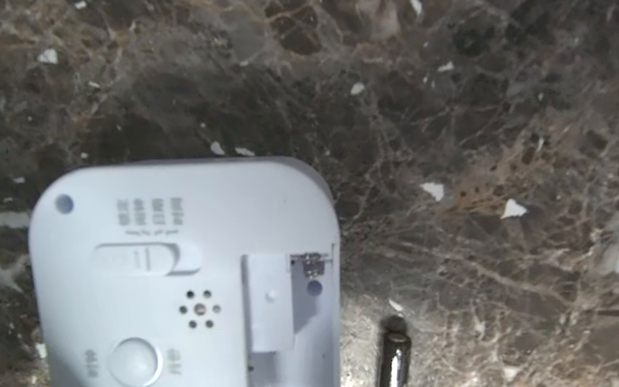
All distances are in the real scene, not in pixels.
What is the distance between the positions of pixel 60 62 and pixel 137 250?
0.256ft

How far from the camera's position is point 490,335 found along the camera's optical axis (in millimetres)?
150

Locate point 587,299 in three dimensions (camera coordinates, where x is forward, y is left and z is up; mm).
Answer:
(149, -99, -36)

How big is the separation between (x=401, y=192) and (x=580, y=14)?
76mm

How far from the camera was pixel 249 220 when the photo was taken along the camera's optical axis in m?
0.100

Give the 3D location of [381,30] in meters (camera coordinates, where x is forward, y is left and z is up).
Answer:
(0.142, -0.023, 0.047)

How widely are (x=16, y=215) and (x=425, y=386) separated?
0.514ft

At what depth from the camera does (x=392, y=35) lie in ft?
0.466

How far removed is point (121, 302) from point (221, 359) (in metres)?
0.028

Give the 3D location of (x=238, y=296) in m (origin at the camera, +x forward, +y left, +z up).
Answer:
(0.101, 0.017, -0.024)

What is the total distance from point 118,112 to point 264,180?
2.85 inches

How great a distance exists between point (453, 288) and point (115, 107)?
129 millimetres

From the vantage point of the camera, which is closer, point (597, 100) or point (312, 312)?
point (312, 312)

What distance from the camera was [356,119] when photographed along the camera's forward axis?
0.472ft

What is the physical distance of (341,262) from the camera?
0.486 feet

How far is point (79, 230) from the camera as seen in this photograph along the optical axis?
0.100m

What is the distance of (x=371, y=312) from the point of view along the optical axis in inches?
5.89

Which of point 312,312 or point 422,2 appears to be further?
point 422,2

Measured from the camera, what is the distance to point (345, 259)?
0.148 m

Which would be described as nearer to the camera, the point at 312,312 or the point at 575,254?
the point at 312,312

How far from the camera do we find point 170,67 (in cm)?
14.3
